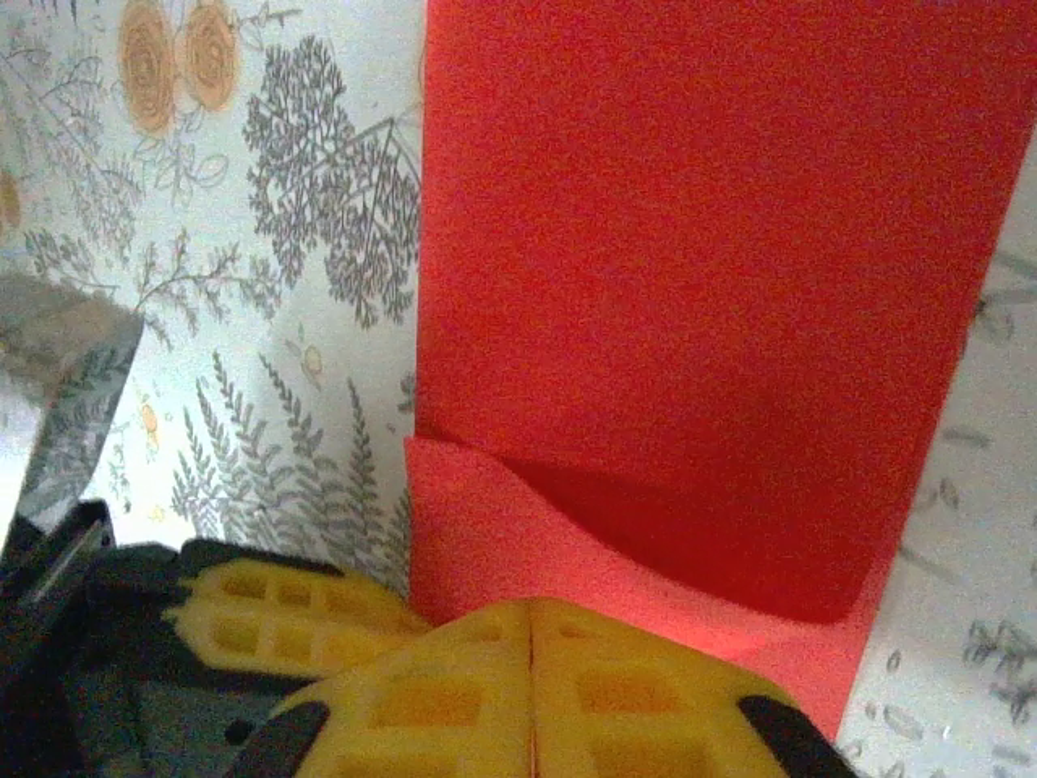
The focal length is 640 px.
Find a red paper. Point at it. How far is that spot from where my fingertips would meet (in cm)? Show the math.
Where the fingertips would meet: at (531, 629), depth: about 9.3 cm
Red paper: at (710, 218), depth: about 9.6 cm
Ahead = object depth - fingertip depth = 9.6 - 9.3 = 0.3 cm
Right of the fingertips: about 2.7 cm
Down from the fingertips: about -6.2 cm
Straight-line distance = sqrt(ahead^2 + right^2 + down^2) = sqrt(0.3^2 + 2.7^2 + (-6.2)^2) = 6.8 cm
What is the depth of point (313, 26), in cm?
14.5
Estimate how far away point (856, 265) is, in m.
0.085
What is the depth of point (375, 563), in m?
0.172
